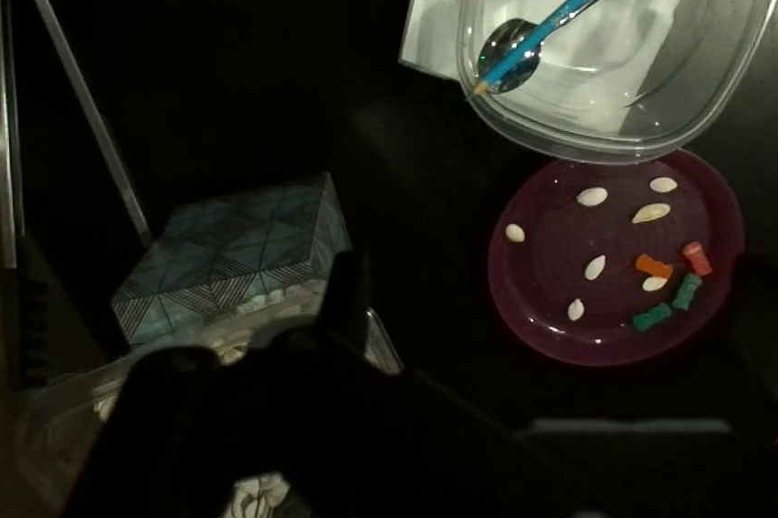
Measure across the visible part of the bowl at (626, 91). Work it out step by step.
True size: about 16.2 cm
Edge pixels: (459, 19), (768, 19)
Size in pixels = 768 - 459 = 309 px
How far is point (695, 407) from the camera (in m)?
0.561
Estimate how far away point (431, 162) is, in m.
0.473
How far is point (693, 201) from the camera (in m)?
0.484
